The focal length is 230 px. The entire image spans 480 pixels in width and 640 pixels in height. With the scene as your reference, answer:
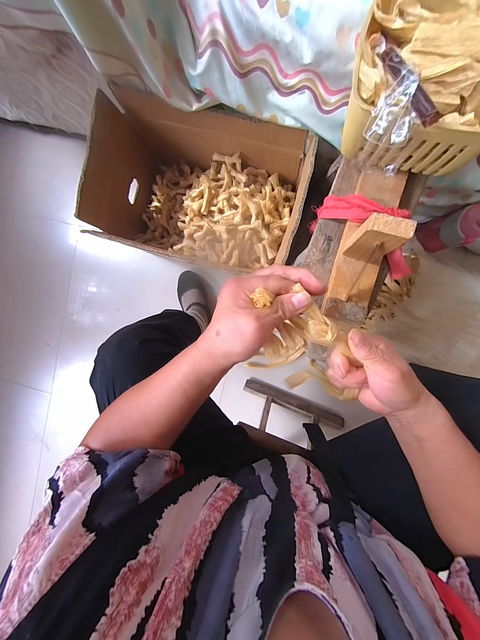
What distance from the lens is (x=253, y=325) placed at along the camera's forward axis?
0.655 feet

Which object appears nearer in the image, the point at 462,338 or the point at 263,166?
the point at 462,338

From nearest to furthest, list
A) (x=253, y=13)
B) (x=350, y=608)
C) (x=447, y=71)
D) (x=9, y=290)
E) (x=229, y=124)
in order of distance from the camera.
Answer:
(x=350, y=608) < (x=447, y=71) < (x=253, y=13) < (x=229, y=124) < (x=9, y=290)

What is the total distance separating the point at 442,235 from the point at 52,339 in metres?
1.18

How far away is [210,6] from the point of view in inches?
12.33

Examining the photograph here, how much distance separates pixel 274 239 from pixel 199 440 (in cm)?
46.0

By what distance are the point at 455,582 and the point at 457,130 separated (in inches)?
18.15

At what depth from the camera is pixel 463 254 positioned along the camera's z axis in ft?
2.11

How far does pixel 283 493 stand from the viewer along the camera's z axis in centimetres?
30.7

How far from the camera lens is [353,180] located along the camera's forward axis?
0.35 metres

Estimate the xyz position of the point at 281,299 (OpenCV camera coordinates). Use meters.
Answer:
(0.039, -0.019, 0.211)

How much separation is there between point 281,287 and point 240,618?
0.828 ft

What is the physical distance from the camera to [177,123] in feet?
1.68

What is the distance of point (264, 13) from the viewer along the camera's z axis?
1.031 feet

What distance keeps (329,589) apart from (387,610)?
0.04m

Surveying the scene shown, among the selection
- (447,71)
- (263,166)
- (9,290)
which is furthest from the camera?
(9,290)

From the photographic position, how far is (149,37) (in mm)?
345

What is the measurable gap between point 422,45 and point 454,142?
10.2cm

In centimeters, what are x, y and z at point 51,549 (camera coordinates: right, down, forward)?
(-13.1, 16.0, 16.0)

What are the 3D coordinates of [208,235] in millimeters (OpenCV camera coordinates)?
(-77, -205, 561)

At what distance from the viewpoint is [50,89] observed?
54.3 centimetres

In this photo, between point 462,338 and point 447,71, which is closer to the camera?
point 447,71
